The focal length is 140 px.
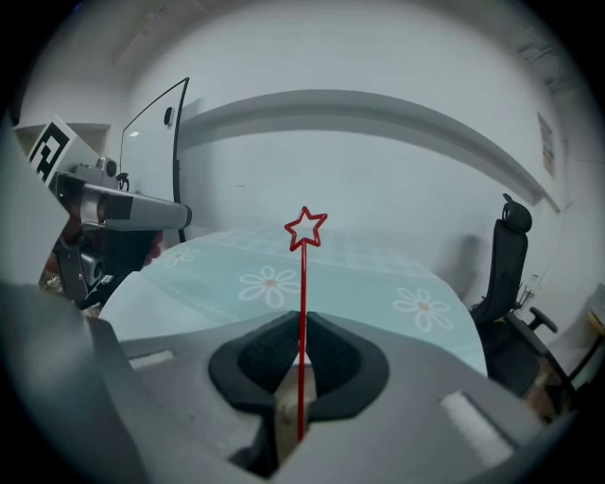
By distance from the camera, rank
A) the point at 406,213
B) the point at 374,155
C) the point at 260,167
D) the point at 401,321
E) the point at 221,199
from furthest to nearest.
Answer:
the point at 221,199, the point at 260,167, the point at 406,213, the point at 374,155, the point at 401,321

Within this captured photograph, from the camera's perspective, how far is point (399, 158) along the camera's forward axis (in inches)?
25.22

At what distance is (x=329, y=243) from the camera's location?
2.085ft

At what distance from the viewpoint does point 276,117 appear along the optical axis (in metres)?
0.691

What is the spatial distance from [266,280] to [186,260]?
0.978ft

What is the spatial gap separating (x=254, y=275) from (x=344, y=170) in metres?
0.703

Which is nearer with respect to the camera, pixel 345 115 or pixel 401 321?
pixel 401 321

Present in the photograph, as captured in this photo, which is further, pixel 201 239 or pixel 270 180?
pixel 270 180

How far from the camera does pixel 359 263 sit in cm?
47.1

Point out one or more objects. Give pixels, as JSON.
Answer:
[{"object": "star stick", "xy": [303, 302]}]

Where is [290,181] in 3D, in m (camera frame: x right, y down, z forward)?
(-0.078, -0.358, 0.809)

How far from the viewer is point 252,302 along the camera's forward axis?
27.0cm

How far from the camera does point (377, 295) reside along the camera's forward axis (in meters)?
0.317

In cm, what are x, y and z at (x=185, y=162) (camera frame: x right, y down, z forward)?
(-98.9, -66.4, 90.4)

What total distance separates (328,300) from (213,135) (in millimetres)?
1242

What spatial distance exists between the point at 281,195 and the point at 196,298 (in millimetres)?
725

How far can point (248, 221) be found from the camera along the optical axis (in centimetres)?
95.5

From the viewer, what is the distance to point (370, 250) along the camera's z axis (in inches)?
22.94
